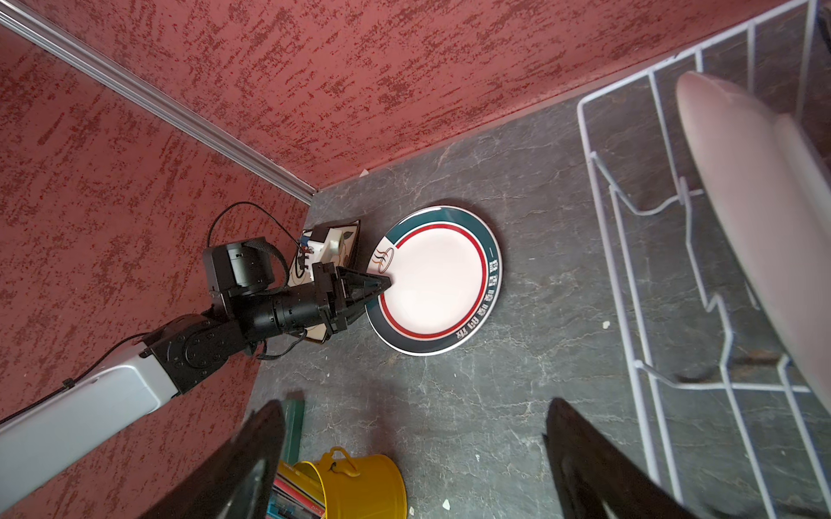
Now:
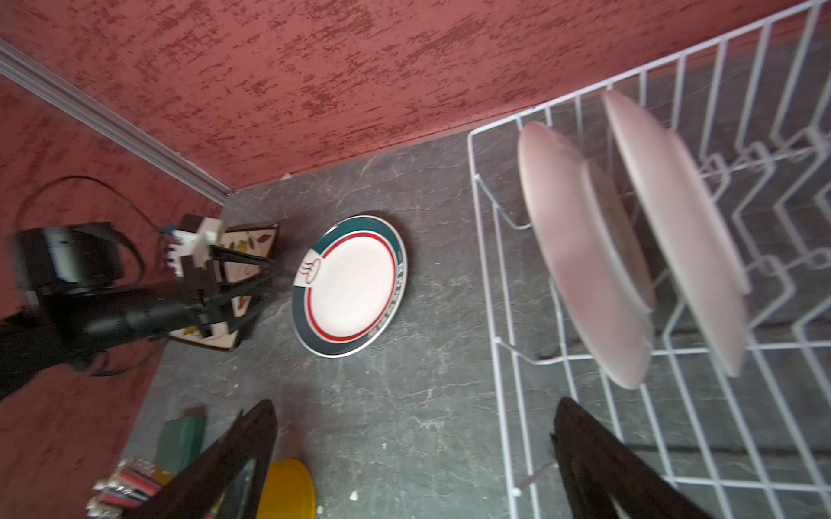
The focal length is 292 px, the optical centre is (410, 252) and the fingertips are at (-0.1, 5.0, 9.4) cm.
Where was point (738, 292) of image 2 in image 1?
out of view
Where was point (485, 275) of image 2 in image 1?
[611, 271]
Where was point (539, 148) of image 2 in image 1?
[703, 100]
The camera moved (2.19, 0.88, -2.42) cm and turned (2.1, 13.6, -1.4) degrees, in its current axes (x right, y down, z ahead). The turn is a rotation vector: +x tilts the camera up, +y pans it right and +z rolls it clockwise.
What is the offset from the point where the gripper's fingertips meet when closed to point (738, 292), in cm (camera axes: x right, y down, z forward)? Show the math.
Match in image 1: out of view, so can't triangulate
Estimated depth ≈ 15.6 cm
Right of the camera ≈ 17.6 cm
Down from the camera ≈ 2.0 cm
Offset = (right, down, depth) − fingertips = (17.6, 2.0, 15.6) − (-0.1, 5.0, 9.4) = (17.7, -3.0, 6.2) cm
Would closing now pinch that exact spot? no
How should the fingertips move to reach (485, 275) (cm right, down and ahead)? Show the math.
Match in image 1: (611, 271)
Lens distortion: small
Corrected for the turn = (611, 271) rotated by (-2.1, -13.6, 1.4) degrees = (522, 282)
Disparity in x = 522 − 485 = 37 px
Pixels from centre = 522 − 410 = 112 px
Depth = (focal length × move right − pixels from centre × move ahead) / disparity = (292 × 2.19 − 112 × (-2.42)) / 37 = (639.48 − (-271.04)) / 37 = 910.52 / 37 = 24.6 cm
Right of the camera = (x − centre x) × depth / focal length = (485 − 410) × 24.6 / 292 = 6.3 cm
Down from the camera = (y − centre y) × depth / focal length = (275 − 252) × 24.6 / 292 = 1.9 cm
Offset = (right, down, depth) − fingertips = (6.3, 1.9, 24.6) − (-0.1, 5.0, 9.4) = (6.4, -3.1, 15.2) cm
Would closing now pinch that exact spot? no
